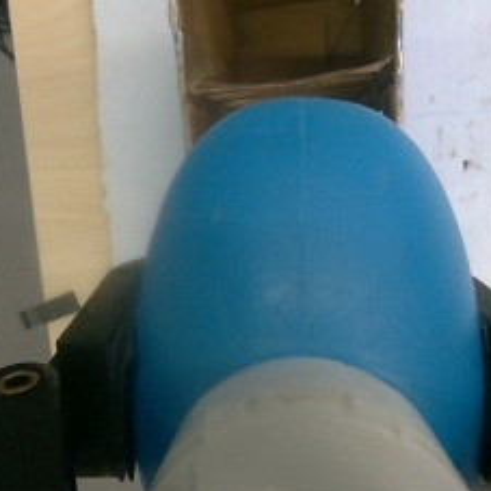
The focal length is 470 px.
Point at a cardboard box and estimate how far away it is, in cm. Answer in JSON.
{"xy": [264, 48], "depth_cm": 37.4}
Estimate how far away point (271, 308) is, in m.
0.07
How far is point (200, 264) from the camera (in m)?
0.07
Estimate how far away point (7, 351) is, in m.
1.20
